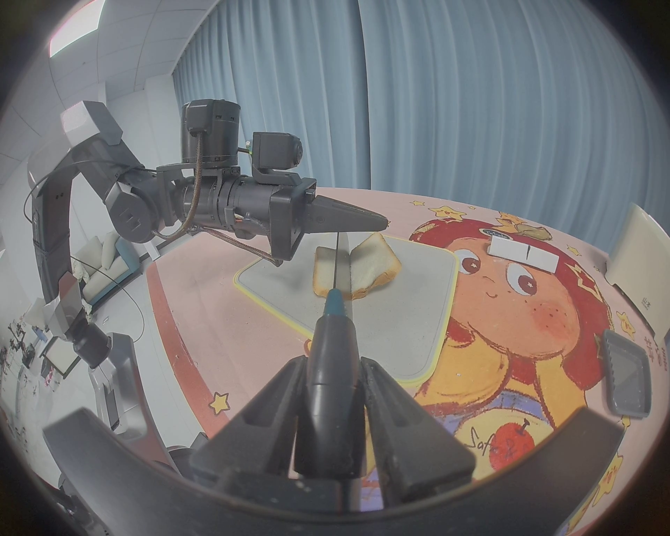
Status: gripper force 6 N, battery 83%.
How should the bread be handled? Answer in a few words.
Gently, without squashing it
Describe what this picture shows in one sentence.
A gripper holds a knife over bread on a cutting board, with a robot arm to the left, on a table with a colourful cartoon cover in front of blue curtains.
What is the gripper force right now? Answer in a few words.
6 N
Which sits further from the lens, pixel (280, 221) or pixel (448, 301)?
pixel (448, 301)
From where this photo was taken, how far away is the knife at (334, 328), in inches?
3.2
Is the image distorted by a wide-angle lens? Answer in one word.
Yes
How far off is the bread at (360, 269) from whoever took this picture, in inches?
7.6
